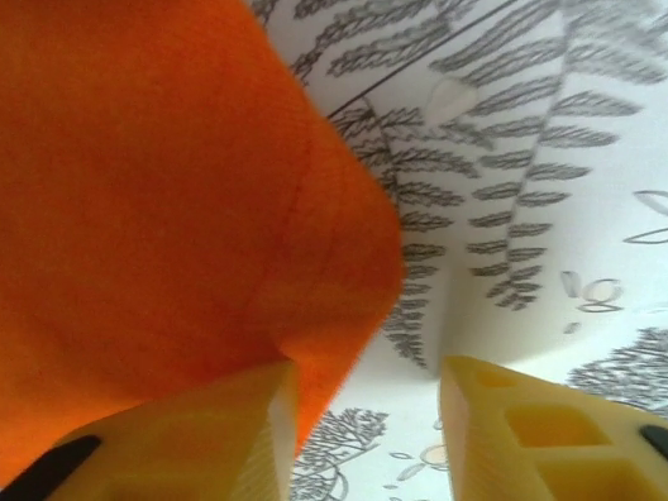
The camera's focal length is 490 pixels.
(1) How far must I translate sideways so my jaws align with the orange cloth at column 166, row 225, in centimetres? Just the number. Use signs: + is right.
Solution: -3.0
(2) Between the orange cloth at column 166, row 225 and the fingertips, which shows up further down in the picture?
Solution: the fingertips
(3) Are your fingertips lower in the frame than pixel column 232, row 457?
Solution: no
